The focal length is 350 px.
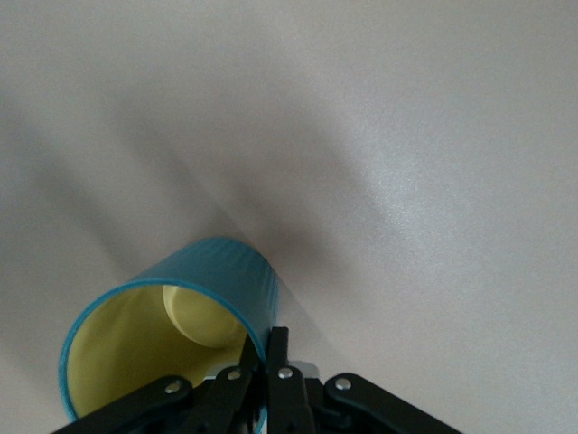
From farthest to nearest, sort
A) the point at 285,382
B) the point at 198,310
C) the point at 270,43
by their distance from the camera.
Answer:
the point at 198,310
the point at 270,43
the point at 285,382

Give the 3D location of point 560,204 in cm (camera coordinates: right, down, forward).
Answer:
(14.8, -0.7, 19.0)

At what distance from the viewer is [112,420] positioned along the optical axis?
9.5 cm

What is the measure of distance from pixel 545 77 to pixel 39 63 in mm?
281

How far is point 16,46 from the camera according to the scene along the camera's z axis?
0.662ft

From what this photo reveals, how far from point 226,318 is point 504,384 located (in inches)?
6.83

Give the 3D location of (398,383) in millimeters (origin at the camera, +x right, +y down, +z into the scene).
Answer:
(67, 102, 215)

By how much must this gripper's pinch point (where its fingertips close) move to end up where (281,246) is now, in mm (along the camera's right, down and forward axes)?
(5, -43, 44)

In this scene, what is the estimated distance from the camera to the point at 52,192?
0.214 meters

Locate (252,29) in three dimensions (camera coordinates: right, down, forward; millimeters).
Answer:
(-21, -103, 189)

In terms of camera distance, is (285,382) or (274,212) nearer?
(285,382)

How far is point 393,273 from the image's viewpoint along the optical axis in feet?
0.670

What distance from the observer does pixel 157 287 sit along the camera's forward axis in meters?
0.209

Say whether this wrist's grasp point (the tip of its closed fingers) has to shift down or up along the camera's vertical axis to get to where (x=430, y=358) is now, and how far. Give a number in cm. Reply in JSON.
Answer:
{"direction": "down", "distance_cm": 2.5}

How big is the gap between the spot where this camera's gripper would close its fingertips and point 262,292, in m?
0.025

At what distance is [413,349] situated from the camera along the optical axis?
0.692 ft

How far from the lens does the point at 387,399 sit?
3.99 inches

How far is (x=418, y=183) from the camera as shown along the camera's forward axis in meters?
0.195

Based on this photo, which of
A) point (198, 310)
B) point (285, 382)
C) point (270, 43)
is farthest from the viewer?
point (198, 310)

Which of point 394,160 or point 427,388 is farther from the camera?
point 427,388

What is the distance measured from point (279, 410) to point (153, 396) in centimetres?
4.1

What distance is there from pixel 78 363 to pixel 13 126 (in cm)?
15.5

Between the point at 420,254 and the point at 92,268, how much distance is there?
202mm

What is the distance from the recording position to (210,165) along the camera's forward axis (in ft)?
0.667

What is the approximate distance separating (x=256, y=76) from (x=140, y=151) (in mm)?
81

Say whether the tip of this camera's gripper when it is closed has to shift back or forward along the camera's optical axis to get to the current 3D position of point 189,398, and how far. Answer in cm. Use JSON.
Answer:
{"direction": "back", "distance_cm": 5.5}

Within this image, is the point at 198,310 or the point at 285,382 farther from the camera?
the point at 198,310
